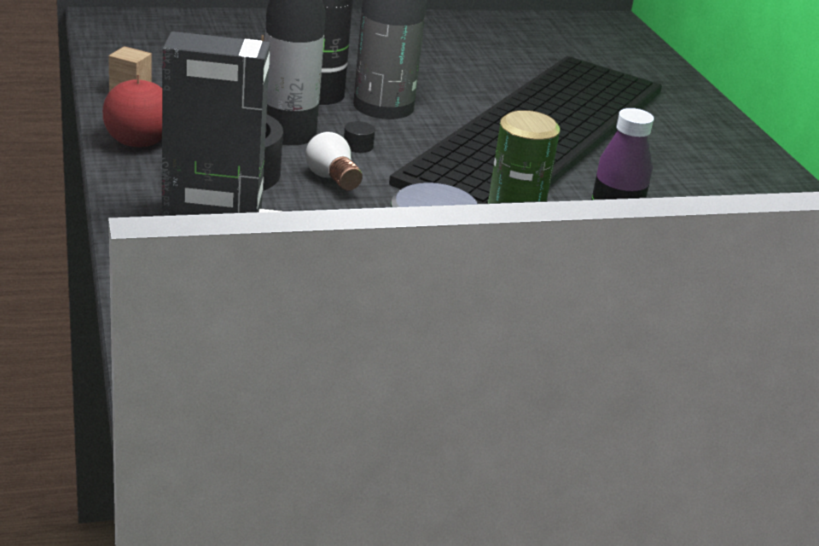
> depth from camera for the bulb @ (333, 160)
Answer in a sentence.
The camera's distance to the bulb @ (333, 160) comes out to 1.25 meters.
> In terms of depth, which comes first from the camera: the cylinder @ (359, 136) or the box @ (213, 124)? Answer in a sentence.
In this photo, of the cylinder @ (359, 136) and the box @ (213, 124), the one closer to the camera is the box.
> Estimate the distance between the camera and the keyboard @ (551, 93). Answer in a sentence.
The keyboard @ (551, 93) is at a depth of 1.49 meters.
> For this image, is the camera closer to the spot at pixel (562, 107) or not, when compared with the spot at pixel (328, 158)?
no
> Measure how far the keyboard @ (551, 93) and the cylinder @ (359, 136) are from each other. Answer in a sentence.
The real-world distance between the keyboard @ (551, 93) and the cylinder @ (359, 136) is approximately 0.28 meters.
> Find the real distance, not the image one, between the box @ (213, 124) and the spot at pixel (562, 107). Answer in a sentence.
Measured in 3D, the distance from the box @ (213, 124) to the spot at pixel (562, 107) is 0.48 meters.
